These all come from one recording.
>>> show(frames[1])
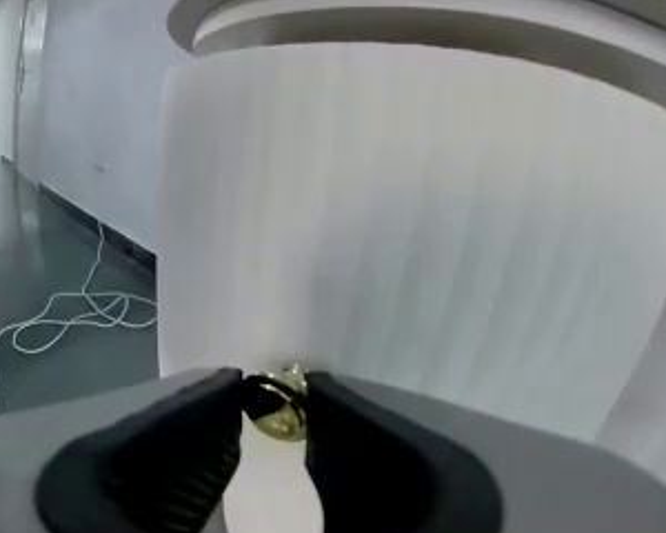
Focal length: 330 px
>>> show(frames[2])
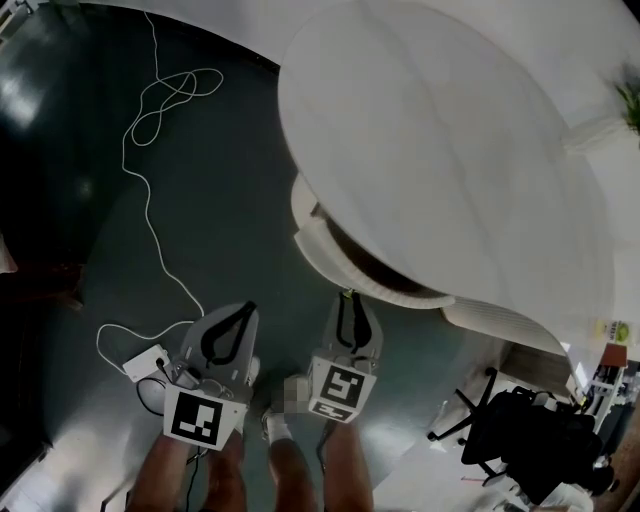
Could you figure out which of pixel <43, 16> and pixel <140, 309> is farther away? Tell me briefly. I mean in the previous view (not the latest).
Pixel <43, 16>, by depth.
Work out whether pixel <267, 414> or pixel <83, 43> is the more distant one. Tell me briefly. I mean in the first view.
Pixel <83, 43> is more distant.
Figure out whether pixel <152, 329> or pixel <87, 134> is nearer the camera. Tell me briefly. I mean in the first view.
Pixel <152, 329>.
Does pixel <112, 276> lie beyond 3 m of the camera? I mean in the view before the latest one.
No
